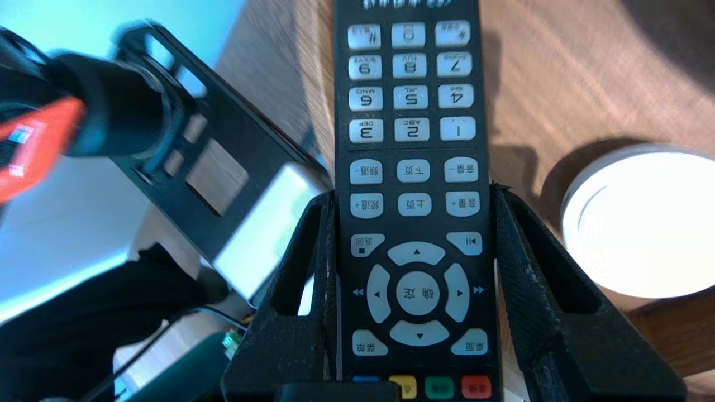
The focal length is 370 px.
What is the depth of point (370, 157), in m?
0.092
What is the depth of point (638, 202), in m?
0.184
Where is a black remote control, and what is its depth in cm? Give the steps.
Pixel: (386, 140)
Endpoints: (336, 201), (488, 200)
Apparent size = √((488 − 336)² + (201 − 200)²) = 152 px
Real size ≈ 3.7 cm
Depth = focal length × real size ÷ apparent size = 370 × 3.7 ÷ 152 = 9.0 cm
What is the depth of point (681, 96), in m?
0.198
